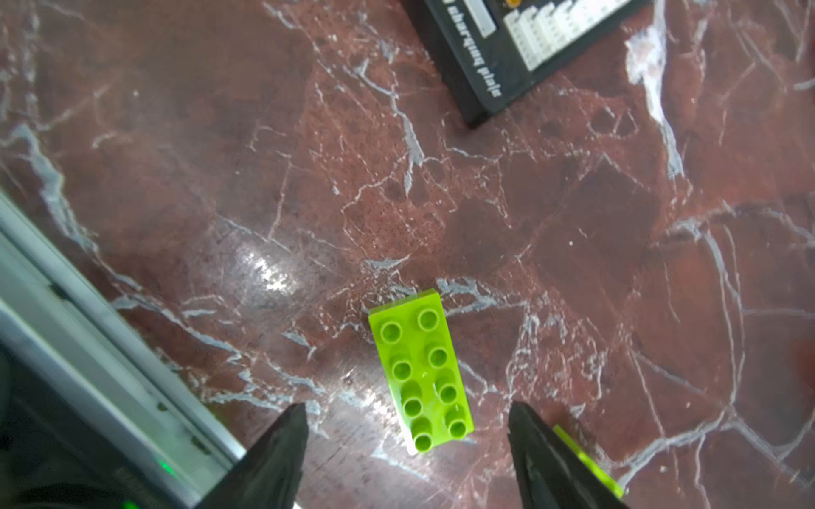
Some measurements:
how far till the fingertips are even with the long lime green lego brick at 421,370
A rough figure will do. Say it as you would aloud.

Three centimetres

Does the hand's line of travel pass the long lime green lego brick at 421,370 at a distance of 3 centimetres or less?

Yes

